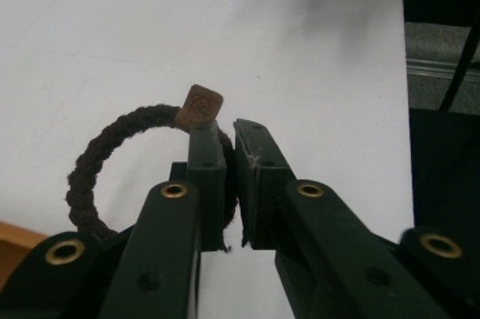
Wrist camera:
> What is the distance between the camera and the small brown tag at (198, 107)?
around 109 mm
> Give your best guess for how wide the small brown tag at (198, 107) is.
around 12 mm
